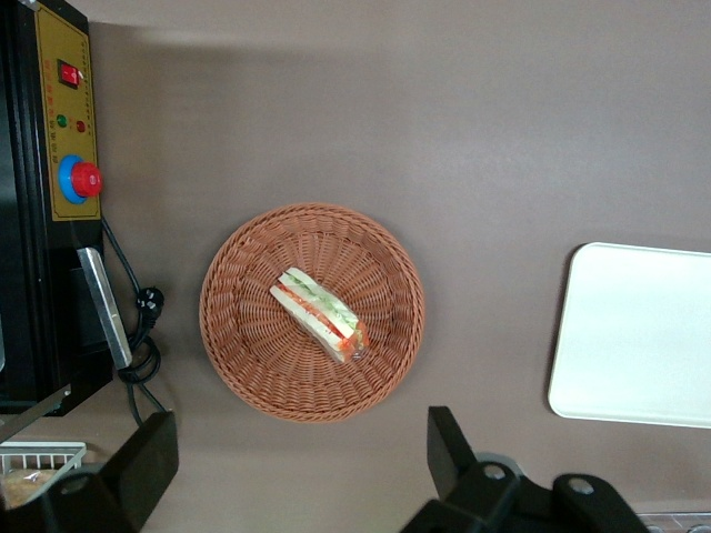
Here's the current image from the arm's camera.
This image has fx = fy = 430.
Depth reading at the spot at (431, 509)?
3.4 inches
In the actual world, the spot at (628, 230) is how far from the spot at (150, 96)?
26.9 inches
Need depth of the spot at (628, 230) from the camera.
24.1 inches
